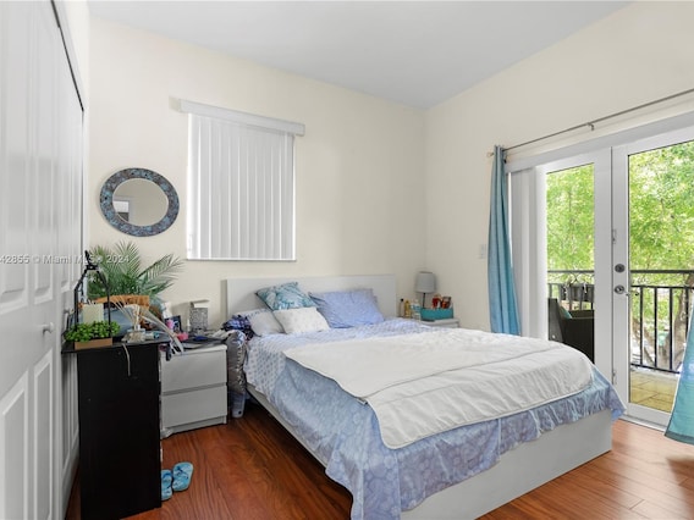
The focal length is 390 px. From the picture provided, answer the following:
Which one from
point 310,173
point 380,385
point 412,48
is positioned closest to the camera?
point 380,385

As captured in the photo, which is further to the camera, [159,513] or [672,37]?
[672,37]

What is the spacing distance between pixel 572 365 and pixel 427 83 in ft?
9.92

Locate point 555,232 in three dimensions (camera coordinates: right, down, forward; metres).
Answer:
(1.85, -0.24, 3.39)

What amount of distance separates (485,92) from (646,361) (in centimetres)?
277

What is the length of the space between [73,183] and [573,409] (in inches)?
115

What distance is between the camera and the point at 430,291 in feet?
14.3

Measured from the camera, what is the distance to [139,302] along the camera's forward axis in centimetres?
254

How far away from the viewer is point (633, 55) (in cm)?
268

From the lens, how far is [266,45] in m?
3.34

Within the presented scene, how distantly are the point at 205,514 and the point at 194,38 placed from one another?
11.1ft

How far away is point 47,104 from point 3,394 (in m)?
1.07

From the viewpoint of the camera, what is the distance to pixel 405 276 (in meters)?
4.48

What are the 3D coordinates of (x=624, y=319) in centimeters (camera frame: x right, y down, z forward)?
(208, 44, 284)

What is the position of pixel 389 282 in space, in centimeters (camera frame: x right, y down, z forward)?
(46, 25, 426)

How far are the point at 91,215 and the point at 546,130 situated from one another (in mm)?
3706

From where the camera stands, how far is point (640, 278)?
281 centimetres

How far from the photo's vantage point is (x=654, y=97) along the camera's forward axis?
257 cm

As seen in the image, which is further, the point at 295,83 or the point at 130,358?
the point at 295,83

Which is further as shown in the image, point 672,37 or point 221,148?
point 221,148

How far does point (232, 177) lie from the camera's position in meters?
3.54

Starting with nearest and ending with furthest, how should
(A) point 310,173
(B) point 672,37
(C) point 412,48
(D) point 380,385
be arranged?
(D) point 380,385, (B) point 672,37, (C) point 412,48, (A) point 310,173

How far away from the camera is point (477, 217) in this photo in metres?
3.92
